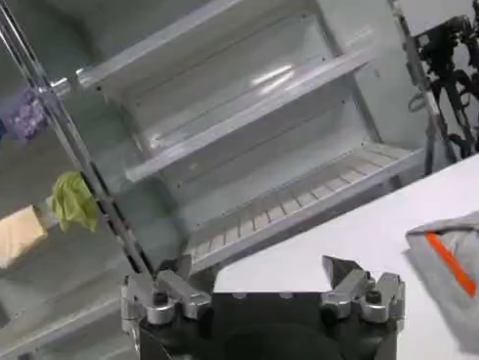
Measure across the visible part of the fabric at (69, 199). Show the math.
Physical size ≈ 17.9 cm
Edge pixels: (59, 178), (84, 226)
Apparent size = √((84 − 59)² + (226 − 178)²) = 54 px
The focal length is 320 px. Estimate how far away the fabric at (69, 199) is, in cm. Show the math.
Distance = focal length × physical size / apparent size = 320 × 17.9 / 54 = 106.1 cm
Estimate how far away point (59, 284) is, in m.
1.51
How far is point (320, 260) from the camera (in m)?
0.59
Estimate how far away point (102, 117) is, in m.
1.15
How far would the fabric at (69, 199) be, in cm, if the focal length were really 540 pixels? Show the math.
Distance = focal length × physical size / apparent size = 540 × 17.9 / 54 = 179.0 cm
